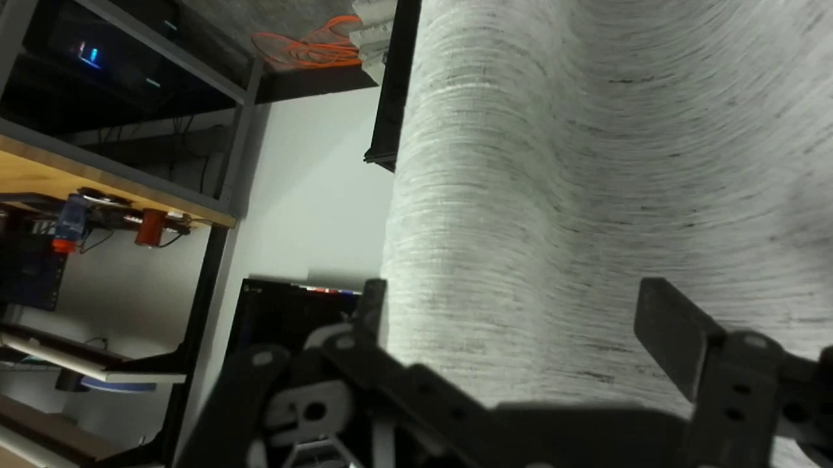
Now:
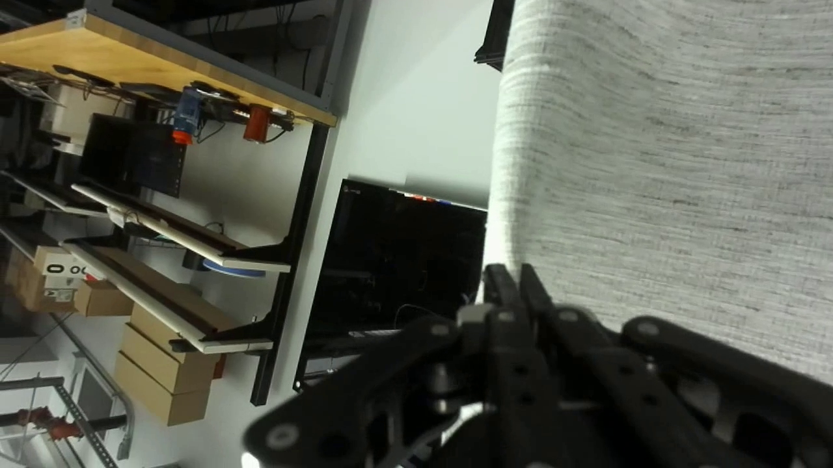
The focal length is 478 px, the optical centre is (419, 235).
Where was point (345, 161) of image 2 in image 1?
[246, 261]
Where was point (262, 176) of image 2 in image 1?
[155, 283]
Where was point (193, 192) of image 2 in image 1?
[73, 305]
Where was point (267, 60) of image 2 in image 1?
[163, 168]
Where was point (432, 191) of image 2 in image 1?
[334, 282]
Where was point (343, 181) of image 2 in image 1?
[244, 280]
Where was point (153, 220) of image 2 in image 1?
[21, 340]
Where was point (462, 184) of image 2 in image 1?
[362, 274]
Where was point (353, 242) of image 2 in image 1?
[256, 342]
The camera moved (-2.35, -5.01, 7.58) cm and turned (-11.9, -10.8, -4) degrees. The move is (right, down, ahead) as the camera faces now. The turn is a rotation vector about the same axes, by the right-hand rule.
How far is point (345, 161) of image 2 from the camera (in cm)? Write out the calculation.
Same point in image 1: (246, 261)
Lens distortion: small
Corrected for the turn = (246, 261) rotated by (11.9, 10.8, 4) degrees = (343, 153)
Shift in y = 153 − 161 = -8 px, too small to triangulate
Estimated depth ≈ 225.6 cm
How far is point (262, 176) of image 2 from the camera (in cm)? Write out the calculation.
Same point in image 1: (155, 283)
Lens distortion: small
Corrected for the turn = (155, 283) rotated by (11.9, 10.8, 4) degrees = (263, 169)
Shift in y = 169 − 176 = -7 px, too small to triangulate
Estimated depth ≈ 253.2 cm
